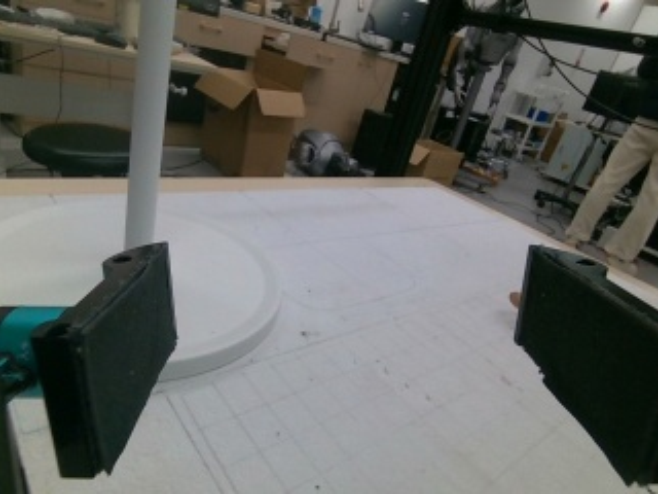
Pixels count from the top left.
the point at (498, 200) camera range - 11.2 feet.
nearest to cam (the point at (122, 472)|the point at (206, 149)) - The point at (122, 472).
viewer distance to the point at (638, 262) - 9.7 feet.
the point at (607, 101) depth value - 11.2 feet.
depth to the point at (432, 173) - 9.2 feet.
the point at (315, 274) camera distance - 1.3 feet.
